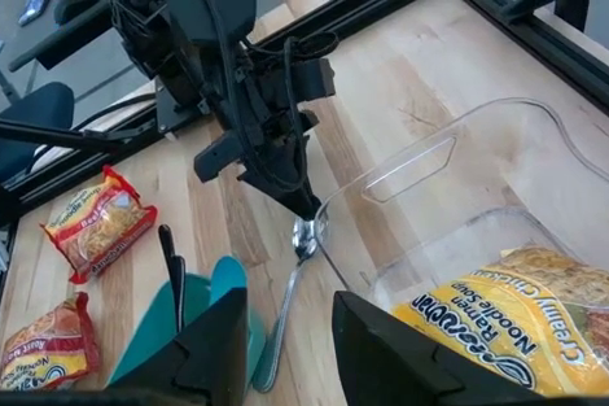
Operator: Is the metal spoon near (306, 227) sitting left or right of the fingertips?
[1] left
[2] right
Robot: 2
Operator: how far ahead along the gripper direction is the metal spoon near (306, 227)
[1] 5.5 inches
[2] 2.6 inches
[3] 11.6 inches
Robot: 3
